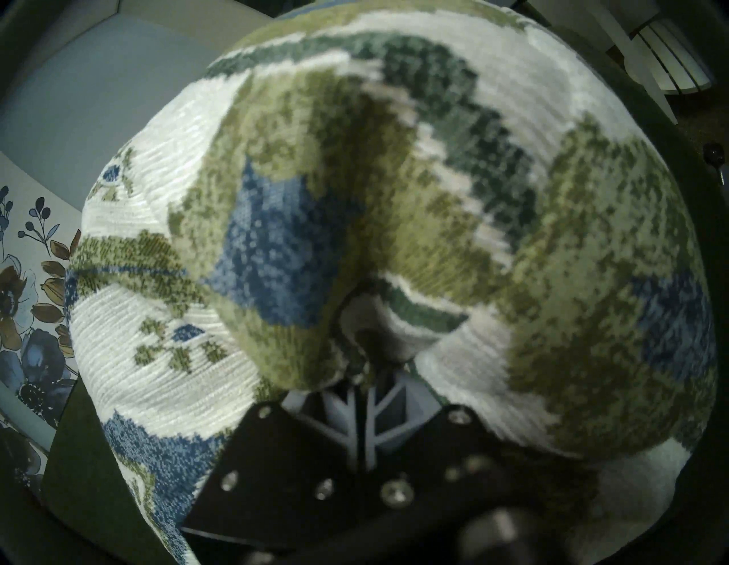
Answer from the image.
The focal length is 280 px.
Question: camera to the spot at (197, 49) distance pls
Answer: The spot at (197, 49) sits about 1233mm away.

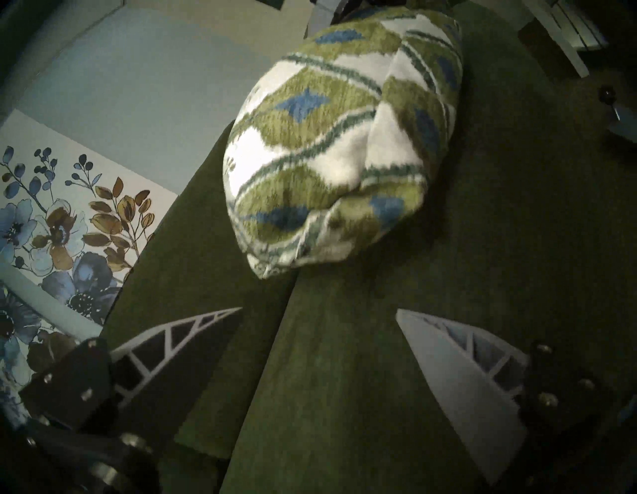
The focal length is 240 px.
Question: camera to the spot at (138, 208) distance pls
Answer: The spot at (138, 208) sits about 927mm away.

